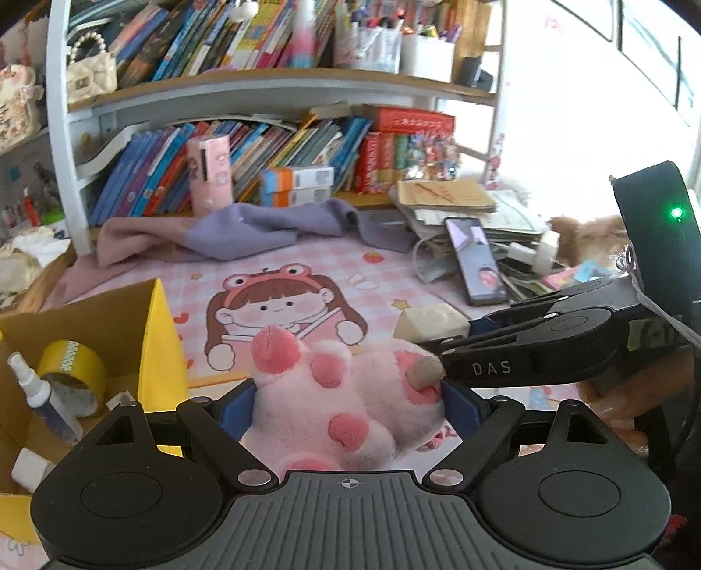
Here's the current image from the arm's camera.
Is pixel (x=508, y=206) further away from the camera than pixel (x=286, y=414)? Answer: yes
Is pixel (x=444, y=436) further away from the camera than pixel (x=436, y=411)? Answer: yes
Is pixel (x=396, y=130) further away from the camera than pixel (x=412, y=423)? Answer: yes
